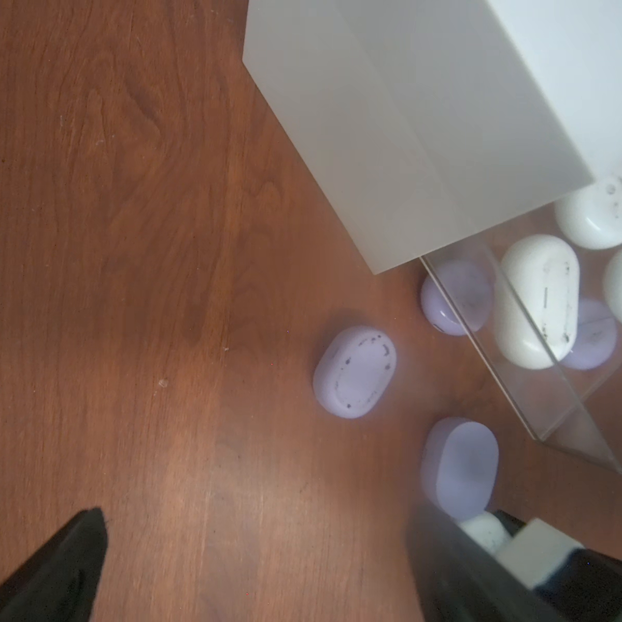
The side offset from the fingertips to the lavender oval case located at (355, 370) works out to 5.8cm to the right.
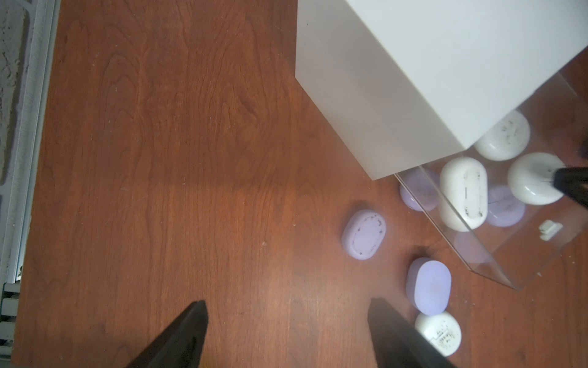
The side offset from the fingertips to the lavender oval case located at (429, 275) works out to 16.4cm to the right.
